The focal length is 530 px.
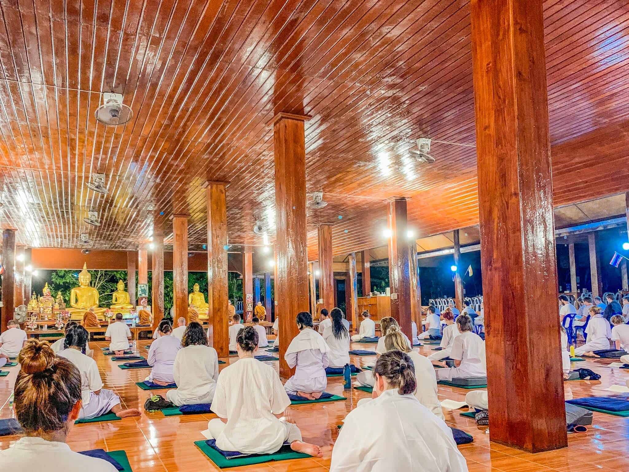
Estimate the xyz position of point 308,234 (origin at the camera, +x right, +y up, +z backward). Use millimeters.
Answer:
(-228, 64, -20188)

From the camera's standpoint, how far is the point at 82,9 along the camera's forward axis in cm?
483

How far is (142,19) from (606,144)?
8.29 m

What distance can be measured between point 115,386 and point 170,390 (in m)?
2.18

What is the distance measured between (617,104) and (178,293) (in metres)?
10.8

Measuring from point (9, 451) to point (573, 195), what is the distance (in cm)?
1231

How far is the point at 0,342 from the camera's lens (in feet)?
37.6

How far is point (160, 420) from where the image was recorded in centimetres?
558

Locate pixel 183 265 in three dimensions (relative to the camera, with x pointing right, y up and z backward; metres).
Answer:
(-3.46, -0.78, -14.00)

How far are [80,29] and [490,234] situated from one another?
4.26 meters

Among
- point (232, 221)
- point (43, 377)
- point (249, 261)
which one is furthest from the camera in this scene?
point (249, 261)

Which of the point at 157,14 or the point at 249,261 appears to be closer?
the point at 157,14

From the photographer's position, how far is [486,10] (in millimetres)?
4359

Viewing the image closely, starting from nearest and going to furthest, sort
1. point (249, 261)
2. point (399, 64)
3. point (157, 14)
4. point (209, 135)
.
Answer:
1. point (157, 14)
2. point (399, 64)
3. point (209, 135)
4. point (249, 261)

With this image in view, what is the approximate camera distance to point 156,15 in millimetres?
4996

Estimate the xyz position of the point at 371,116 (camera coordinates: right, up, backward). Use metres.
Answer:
(0.84, 1.76, -7.86)

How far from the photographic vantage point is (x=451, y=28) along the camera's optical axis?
5.42 meters

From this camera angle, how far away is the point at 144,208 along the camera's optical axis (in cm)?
1377

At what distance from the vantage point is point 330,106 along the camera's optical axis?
24.2 ft

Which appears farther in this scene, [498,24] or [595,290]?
[595,290]

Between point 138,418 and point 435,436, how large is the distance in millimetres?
4484

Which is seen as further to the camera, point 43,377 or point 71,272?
point 71,272

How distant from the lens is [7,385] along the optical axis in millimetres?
8375
